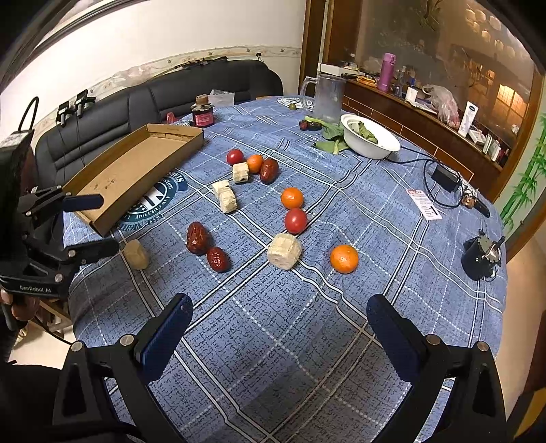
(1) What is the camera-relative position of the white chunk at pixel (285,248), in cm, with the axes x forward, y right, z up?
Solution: (22.0, 0.7, -1.4)
